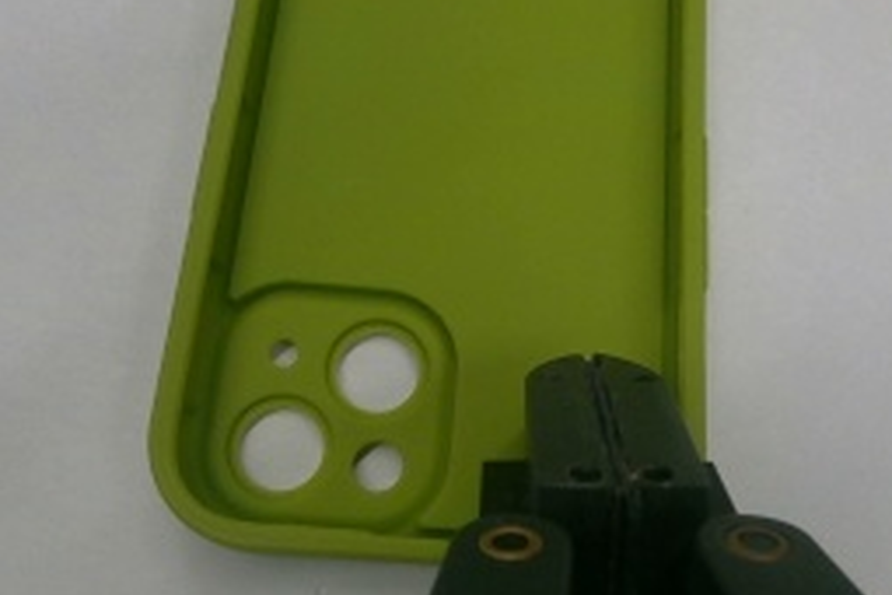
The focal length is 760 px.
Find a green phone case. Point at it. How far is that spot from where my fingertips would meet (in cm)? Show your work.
Where the fingertips would meet: pixel (576, 428), depth ≈ 11.4 cm
Green phone case: pixel (452, 211), depth ≈ 12.5 cm
Ahead = object depth − fingertip depth = 12.5 − 11.4 = 1.1 cm
Right of the fingertips ≈ -1.9 cm
Down from the fingertips ≈ -3.5 cm
Distance = √(ahead² + right² + down²) = √(1.1² + (-1.9)² + (-3.5)²) = 4.1 cm
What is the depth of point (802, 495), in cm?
12.0
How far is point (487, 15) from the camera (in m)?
0.134
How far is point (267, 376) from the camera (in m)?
0.115
